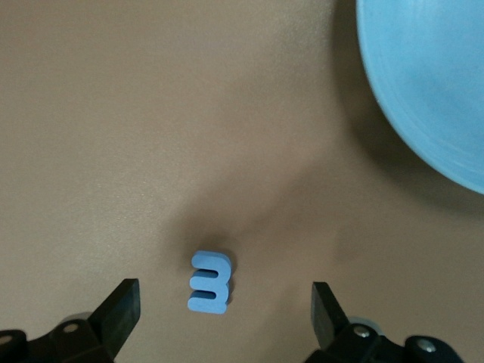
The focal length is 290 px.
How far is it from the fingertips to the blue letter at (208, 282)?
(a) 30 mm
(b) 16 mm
b
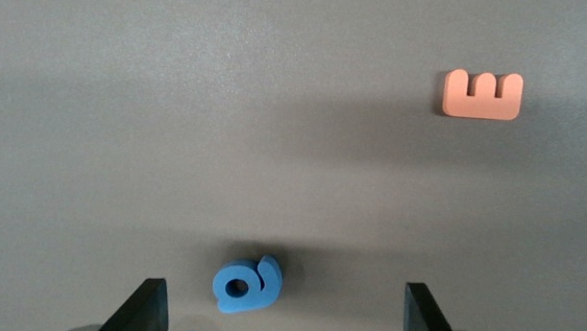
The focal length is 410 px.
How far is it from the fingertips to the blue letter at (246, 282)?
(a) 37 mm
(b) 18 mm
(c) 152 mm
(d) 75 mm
a
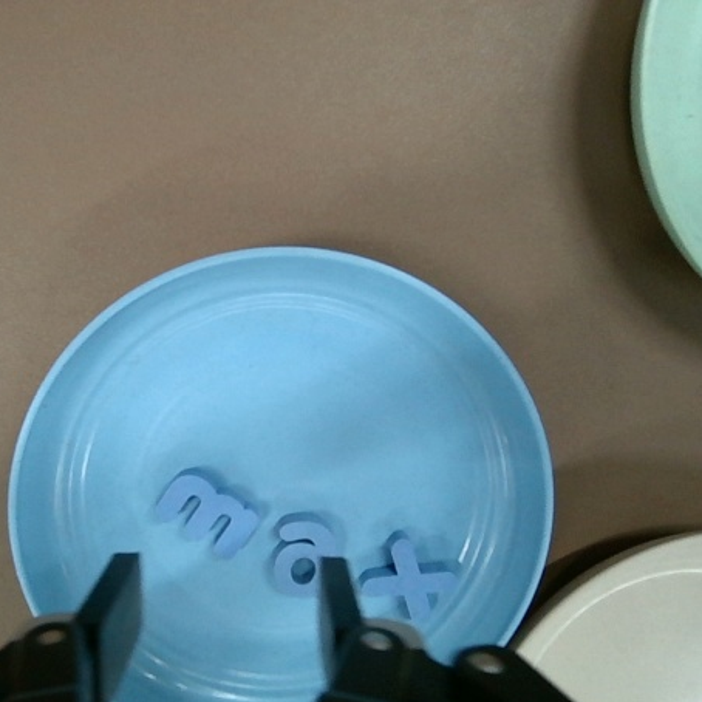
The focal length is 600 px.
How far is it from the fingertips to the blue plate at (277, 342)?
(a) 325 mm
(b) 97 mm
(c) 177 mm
b
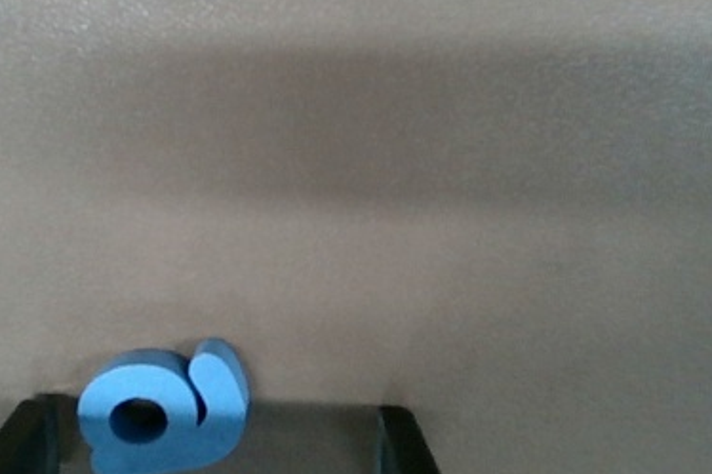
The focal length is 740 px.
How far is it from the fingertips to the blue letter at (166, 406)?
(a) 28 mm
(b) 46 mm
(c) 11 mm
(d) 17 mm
a
